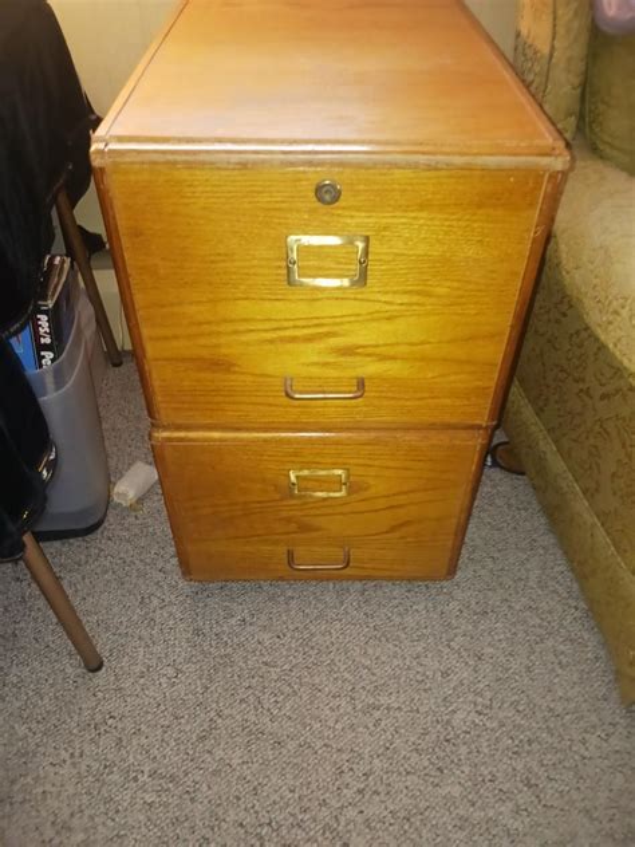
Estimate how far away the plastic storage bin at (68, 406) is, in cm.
98.5
